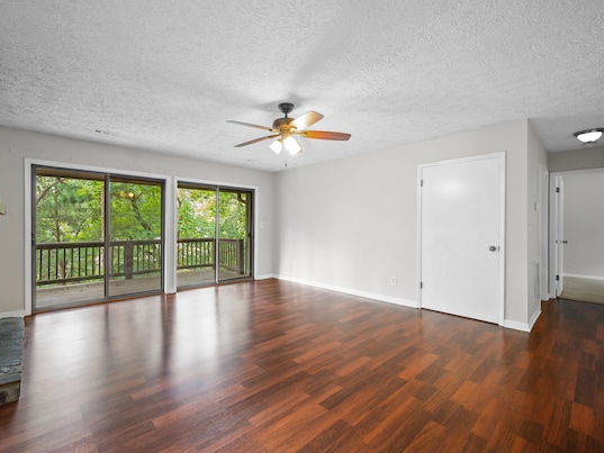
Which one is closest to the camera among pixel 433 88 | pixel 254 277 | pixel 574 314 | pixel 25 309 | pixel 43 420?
pixel 43 420

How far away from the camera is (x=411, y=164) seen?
4.52 m

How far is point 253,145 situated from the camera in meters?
4.43

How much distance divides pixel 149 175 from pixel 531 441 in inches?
209

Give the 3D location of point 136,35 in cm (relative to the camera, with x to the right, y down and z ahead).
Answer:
(-108, -124, 183)

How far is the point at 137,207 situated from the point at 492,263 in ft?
17.2

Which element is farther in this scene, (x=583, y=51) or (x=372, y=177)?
(x=372, y=177)

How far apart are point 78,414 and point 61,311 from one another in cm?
277

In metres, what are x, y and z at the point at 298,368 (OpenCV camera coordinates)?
(-0.04, 1.20, 2.50)

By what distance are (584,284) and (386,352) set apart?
5933 millimetres

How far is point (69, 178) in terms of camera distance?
4133 millimetres

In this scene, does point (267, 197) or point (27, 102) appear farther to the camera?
point (267, 197)

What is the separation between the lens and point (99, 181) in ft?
14.4

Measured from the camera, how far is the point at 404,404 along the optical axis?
2.06 metres

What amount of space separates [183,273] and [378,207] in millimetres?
4097

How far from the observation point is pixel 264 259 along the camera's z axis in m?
6.61

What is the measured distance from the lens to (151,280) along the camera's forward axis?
5166 mm

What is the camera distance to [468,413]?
78.5 inches

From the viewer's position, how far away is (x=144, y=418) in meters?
1.76

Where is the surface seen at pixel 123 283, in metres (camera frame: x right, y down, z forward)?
(-3.23, 1.03, 5.05)

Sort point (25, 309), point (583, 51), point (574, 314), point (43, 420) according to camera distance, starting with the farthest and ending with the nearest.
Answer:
1. point (574, 314)
2. point (25, 309)
3. point (583, 51)
4. point (43, 420)

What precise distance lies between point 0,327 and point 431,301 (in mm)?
5079
